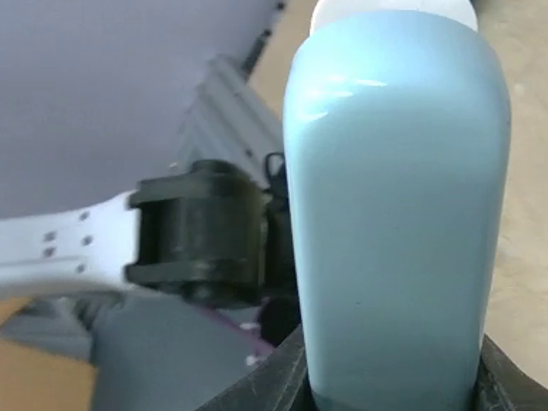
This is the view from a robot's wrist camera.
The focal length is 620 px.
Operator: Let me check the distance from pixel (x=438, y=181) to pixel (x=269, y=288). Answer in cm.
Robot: 35.3
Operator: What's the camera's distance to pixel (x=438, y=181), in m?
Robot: 0.071
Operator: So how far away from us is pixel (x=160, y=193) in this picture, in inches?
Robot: 15.8
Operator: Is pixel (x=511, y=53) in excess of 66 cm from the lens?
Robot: no
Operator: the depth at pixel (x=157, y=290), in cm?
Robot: 40.0
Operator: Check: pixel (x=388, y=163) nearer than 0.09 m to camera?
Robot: yes
